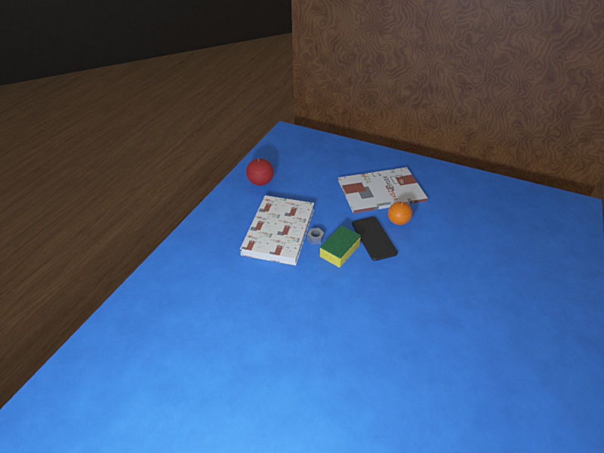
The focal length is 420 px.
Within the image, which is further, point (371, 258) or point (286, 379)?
point (371, 258)

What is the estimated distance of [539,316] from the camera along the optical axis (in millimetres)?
928

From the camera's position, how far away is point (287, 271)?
1026 mm

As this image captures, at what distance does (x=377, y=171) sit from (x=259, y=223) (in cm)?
42.3

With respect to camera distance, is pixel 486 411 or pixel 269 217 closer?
pixel 486 411

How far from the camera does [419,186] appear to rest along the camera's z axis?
123.7 cm

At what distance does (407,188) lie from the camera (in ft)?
4.043

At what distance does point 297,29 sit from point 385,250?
85.2cm

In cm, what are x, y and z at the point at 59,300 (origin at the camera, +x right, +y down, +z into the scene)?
(-118.0, 36.2, 202.5)

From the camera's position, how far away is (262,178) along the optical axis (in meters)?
1.217

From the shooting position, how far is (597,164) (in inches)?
50.64

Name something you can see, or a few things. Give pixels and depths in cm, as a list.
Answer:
- book (380, 189): 122.8 cm
- sponge (340, 245): 103.2 cm
- phone (374, 238): 109.0 cm

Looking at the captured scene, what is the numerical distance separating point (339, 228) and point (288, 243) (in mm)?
137

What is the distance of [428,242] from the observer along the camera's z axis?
109.0 centimetres

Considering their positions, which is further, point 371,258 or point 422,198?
point 422,198

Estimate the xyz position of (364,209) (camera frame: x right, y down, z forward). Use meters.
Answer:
(0.175, -0.048, 1.172)

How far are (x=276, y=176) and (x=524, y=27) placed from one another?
0.804 metres

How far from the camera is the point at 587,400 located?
79.5cm
